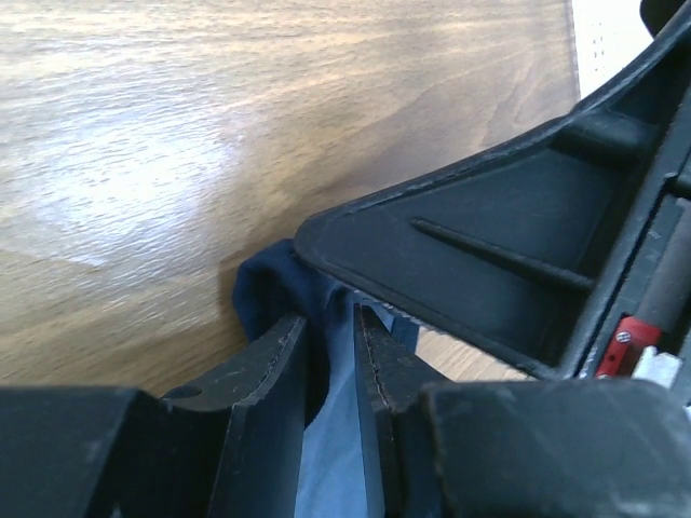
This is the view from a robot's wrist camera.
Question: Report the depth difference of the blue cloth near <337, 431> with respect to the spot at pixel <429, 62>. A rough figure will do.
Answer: -29 mm.

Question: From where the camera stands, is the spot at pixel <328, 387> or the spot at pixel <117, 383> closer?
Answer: The spot at pixel <117, 383>.

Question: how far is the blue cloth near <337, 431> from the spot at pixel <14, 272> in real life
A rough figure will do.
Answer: 117 mm.

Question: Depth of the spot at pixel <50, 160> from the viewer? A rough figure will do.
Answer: 100 mm.

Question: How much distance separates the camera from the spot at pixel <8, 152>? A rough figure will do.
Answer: 95 mm.

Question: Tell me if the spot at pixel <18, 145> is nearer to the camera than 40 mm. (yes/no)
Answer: No.

